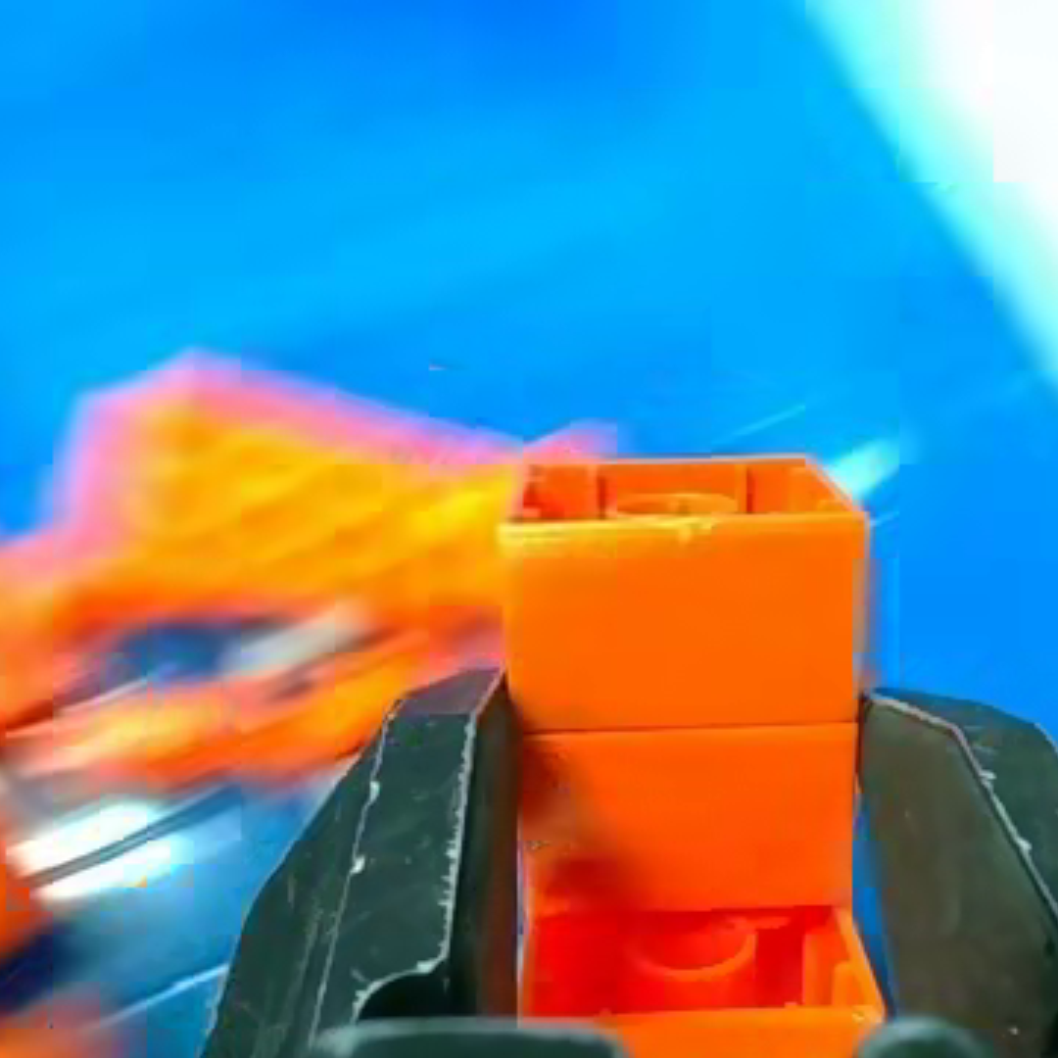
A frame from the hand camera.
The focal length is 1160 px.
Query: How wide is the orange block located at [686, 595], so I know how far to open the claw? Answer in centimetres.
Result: Roughly 3.2 cm.
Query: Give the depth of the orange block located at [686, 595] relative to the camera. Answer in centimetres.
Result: Roughly 10.3 cm.
